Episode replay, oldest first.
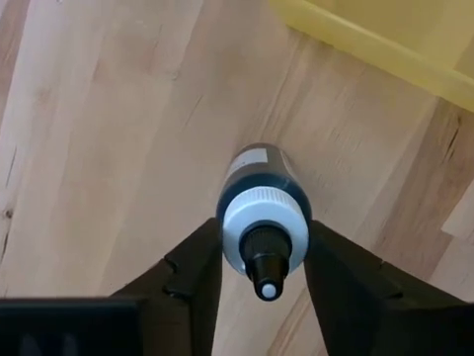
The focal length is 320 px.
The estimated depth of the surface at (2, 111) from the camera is 18.8 cm.
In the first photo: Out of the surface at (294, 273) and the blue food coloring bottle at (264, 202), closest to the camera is the blue food coloring bottle at (264, 202).
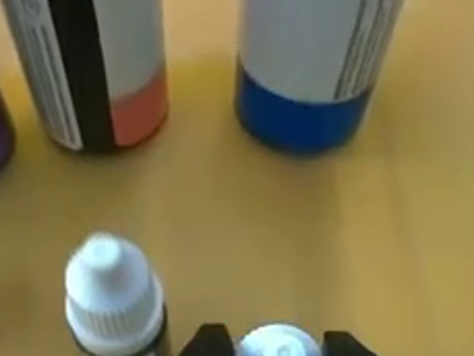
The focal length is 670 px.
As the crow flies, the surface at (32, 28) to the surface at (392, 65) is 10.4 cm.
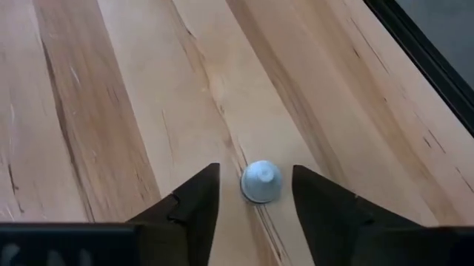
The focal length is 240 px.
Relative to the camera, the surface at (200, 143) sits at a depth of 14.2 cm.
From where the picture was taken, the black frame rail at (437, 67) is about 15.8 cm away.
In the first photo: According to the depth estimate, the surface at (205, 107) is 18.0 cm from the camera.
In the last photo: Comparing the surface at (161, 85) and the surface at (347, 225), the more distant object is the surface at (161, 85).
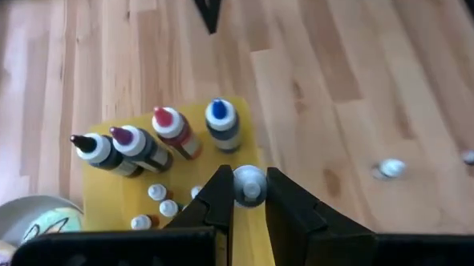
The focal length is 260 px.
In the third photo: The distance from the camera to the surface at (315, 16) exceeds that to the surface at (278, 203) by 4.2 cm.
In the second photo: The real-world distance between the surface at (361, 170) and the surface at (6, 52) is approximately 10.4 cm.
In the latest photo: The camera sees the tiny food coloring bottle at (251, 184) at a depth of 9.5 cm.
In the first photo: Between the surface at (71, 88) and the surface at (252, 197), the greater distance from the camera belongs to the surface at (71, 88).
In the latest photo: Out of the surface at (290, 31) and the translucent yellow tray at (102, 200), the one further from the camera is the surface at (290, 31).
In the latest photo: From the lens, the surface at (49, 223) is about 28.4 cm away.
